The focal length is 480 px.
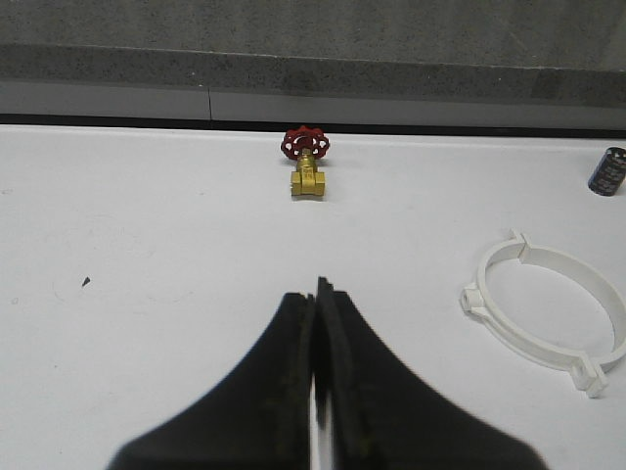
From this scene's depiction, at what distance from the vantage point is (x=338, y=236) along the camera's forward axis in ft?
1.51

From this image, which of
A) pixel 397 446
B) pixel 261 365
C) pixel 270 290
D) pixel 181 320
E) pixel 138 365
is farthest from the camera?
pixel 270 290

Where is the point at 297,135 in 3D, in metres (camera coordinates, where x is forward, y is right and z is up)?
(0.507, -0.017, 0.082)

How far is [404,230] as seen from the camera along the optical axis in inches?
18.57

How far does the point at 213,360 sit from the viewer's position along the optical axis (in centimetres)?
35.2

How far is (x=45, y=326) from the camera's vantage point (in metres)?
0.36

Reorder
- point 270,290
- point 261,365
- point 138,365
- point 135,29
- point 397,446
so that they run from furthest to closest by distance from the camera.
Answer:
point 135,29
point 270,290
point 138,365
point 261,365
point 397,446

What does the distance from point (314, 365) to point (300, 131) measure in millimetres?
409

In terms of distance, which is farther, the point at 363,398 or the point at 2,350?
the point at 2,350

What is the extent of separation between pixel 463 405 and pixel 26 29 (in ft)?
1.81

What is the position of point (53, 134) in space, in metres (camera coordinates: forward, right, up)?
(0.542, -0.292, 0.088)

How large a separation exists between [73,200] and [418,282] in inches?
13.14

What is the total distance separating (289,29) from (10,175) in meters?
0.34

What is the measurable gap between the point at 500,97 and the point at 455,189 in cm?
13.5

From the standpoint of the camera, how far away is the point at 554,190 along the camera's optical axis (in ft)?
1.77

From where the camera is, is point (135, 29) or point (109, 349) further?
point (135, 29)

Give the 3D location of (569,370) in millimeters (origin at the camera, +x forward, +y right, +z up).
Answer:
(360, 191, -117)

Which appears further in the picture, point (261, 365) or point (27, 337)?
point (27, 337)

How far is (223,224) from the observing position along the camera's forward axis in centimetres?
45.8

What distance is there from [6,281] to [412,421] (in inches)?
16.37

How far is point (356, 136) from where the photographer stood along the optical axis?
590 mm

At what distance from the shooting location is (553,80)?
559 millimetres

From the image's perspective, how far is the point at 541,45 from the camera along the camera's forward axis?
0.60 meters
